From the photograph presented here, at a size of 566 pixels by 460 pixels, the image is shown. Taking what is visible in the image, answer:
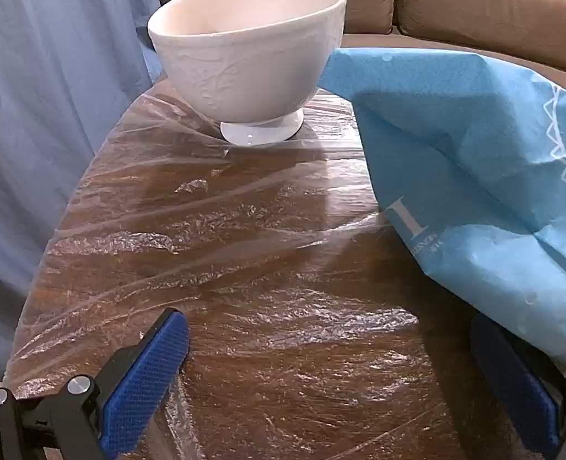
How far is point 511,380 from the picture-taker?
7.3 cm

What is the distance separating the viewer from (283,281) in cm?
14.4

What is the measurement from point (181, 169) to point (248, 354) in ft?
0.370

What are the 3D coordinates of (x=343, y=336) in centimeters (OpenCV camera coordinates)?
(2.3, 4.3, 12.8)

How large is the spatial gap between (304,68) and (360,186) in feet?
0.217

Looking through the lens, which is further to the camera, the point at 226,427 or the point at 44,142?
the point at 44,142

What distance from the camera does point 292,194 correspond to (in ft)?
0.555

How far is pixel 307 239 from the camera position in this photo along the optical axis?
0.154 metres

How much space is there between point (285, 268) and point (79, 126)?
980 mm

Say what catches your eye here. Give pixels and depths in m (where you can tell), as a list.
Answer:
- thin clear plastic sheet (232, 215)
- white footed bowl (249, 49): 0.113 m
- wooden table (331, 440): 0.106 m
- blue paper bag (513, 193)

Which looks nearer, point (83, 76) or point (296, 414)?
point (296, 414)

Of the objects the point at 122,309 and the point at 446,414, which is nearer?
the point at 446,414

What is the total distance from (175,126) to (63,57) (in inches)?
32.84

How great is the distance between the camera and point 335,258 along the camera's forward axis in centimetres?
14.7

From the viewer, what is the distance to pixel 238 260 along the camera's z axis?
15.3cm

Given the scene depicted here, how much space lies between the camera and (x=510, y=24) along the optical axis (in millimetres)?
928

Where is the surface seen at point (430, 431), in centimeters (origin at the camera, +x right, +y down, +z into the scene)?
(5.2, 7.7, 10.2)

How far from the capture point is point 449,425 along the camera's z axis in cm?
10.2
